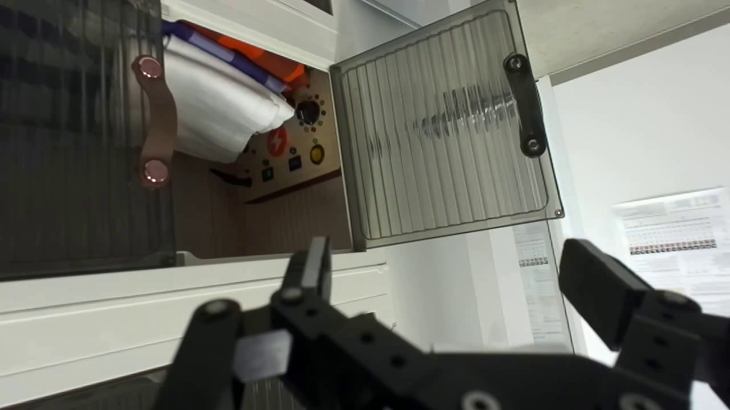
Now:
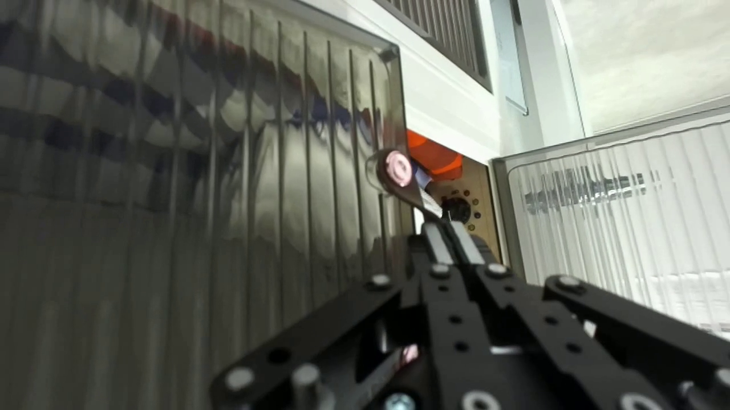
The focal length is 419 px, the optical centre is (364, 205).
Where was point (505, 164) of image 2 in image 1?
[340, 70]
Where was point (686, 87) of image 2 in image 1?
[637, 21]
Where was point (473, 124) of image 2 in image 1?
[307, 38]
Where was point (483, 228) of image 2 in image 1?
[328, 123]
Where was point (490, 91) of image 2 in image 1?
[329, 12]
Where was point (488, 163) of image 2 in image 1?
[328, 70]
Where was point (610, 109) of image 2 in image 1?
[566, 47]
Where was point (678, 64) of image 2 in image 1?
out of view
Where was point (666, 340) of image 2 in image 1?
on the gripper
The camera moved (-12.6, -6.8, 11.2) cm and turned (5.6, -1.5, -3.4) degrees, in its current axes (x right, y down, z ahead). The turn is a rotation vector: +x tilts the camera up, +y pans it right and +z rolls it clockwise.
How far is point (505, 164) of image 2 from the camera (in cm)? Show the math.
Match in image 1: (340, 70)
Lens distortion: small
Corrected for the turn = (340, 70) rotated by (-5.6, 1.5, 3.4) degrees = (358, 113)
Disparity in x = 358 - 505 = -147 px
Pixels from centre = 358 - 364 = -6 px
Depth = (focal length × move right - pixels from centre × move ahead) / disparity = (419 × (-12.6) - (-6) × 11.2) / (-147) = (-5279.4 - (-67.2)) / (-147) = -5212.2 / (-147) = 35.5 cm
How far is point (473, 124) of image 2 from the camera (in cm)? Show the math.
Match in image 1: (307, 38)
Lens distortion: small
Corrected for the turn = (307, 38) rotated by (-5.6, 1.5, 3.4) degrees = (328, 82)
Disparity in x = 328 - 473 = -145 px
Pixels from centre = 328 - 364 = -36 px
Depth = (focal length × move right - pixels from centre × move ahead) / disparity = (419 × (-12.6) - (-36) × 11.2) / (-145) = (-5279.4 - (-403.2)) / (-145) = -4876.2 / (-145) = 33.6 cm
